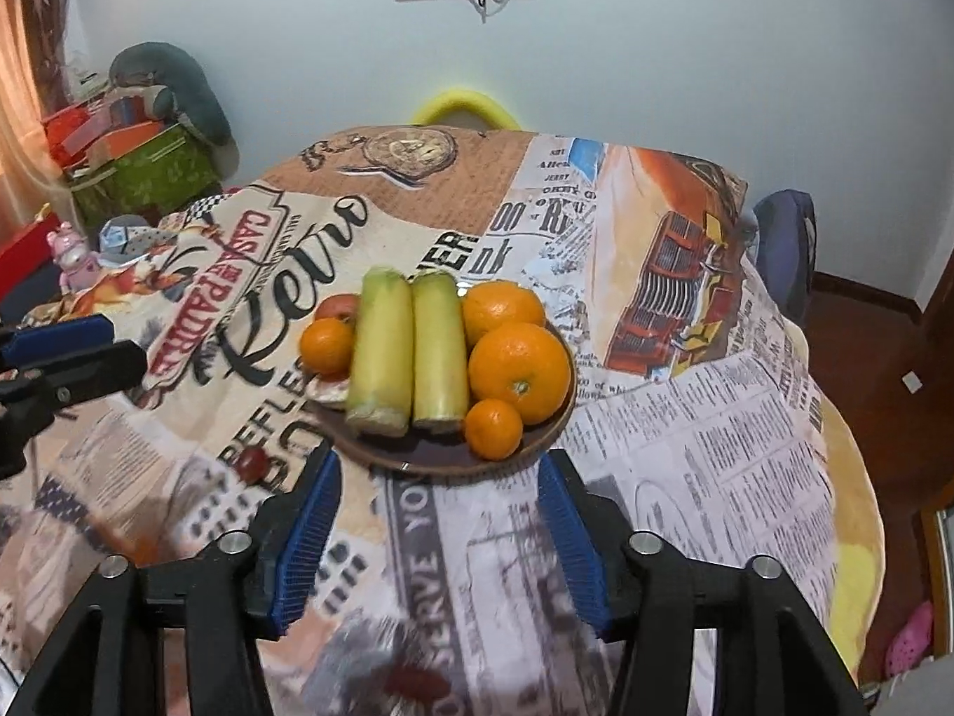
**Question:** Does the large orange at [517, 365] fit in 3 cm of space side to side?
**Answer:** No.

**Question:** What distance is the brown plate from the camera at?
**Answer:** Approximately 24.9 cm.

